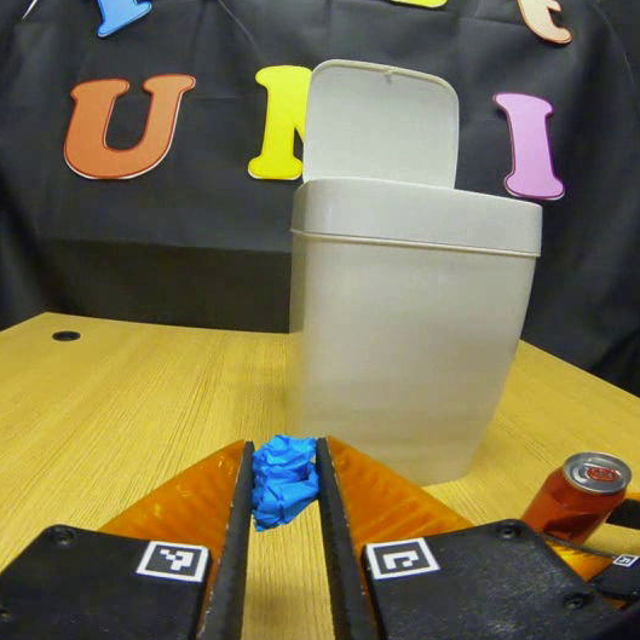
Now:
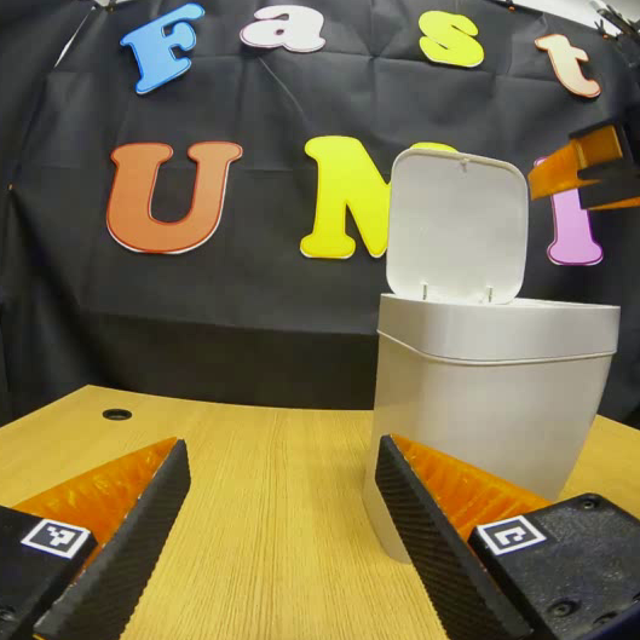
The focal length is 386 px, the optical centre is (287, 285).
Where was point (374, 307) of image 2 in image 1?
hidden
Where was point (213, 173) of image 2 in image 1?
[166, 103]
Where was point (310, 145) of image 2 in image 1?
[261, 74]
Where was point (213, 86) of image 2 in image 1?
[171, 26]
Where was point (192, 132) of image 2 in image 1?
[149, 67]
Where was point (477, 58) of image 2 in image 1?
[440, 0]
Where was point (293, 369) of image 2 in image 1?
[238, 292]
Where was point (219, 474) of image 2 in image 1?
[148, 389]
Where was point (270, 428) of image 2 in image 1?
[210, 347]
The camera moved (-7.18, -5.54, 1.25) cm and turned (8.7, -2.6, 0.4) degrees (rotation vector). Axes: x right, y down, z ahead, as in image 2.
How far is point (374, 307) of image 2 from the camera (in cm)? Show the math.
In image 1: hidden, so can't triangulate
Estimated depth ~ 73.2 cm
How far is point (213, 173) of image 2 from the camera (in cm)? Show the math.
In image 1: (166, 103)
Lens distortion: too large to triangulate
Estimated depth ~ 75.6 cm
